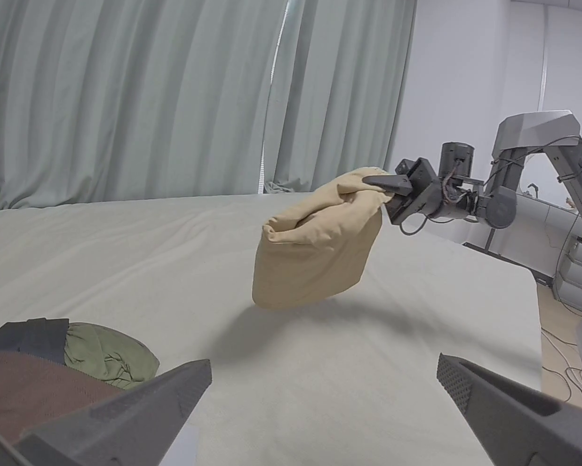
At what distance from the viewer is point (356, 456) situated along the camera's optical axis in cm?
20.9

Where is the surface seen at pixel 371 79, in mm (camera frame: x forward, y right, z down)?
(1683, 611, -1224)

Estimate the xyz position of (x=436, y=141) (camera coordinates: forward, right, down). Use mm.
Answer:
(1850, 1269, -823)

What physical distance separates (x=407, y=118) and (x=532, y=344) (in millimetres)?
2134

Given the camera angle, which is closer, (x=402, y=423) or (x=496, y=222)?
(x=402, y=423)

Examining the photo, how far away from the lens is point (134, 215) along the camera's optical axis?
85.3 centimetres

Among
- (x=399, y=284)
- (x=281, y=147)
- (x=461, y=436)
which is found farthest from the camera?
(x=281, y=147)

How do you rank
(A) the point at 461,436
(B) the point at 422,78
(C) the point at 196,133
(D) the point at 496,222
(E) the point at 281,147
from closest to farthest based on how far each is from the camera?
(A) the point at 461,436 < (D) the point at 496,222 < (C) the point at 196,133 < (E) the point at 281,147 < (B) the point at 422,78

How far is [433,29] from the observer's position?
1.611 meters

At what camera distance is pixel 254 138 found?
4.443 ft

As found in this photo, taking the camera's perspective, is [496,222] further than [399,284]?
No

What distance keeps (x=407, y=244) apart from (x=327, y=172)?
1.066 meters

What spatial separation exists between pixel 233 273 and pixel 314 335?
0.822 ft

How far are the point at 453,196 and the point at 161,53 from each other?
49.59 inches

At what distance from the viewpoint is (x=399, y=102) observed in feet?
6.494

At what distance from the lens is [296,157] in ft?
5.134

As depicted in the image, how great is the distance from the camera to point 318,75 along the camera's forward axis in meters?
1.390

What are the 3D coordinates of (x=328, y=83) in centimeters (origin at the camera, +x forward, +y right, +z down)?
(147.1, 23.1, -100.4)

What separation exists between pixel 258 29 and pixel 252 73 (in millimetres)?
252

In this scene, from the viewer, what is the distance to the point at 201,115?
1132 millimetres

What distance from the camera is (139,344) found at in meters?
0.305

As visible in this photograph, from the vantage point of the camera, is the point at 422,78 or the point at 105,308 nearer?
the point at 105,308

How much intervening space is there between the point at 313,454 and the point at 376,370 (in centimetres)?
17.4
